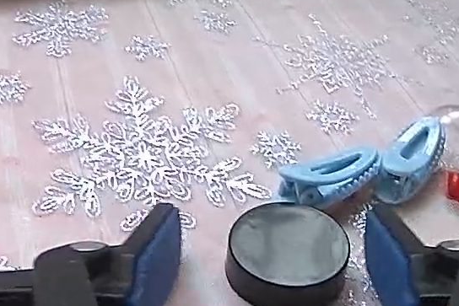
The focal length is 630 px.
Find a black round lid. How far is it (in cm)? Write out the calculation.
Position in the image: (288, 255)
Edges: (228, 249), (345, 268)
Span in pixels = sqrt((345 - 228)^2 + (268 - 249)^2) = 119 px
True span ≈ 3.1 cm
Distance from the camera = focal length * true span / span in pixels = 630 * 3.1 / 119 = 16.4 cm
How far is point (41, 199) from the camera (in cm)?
17.8
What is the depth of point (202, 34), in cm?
26.4
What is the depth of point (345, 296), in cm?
16.6
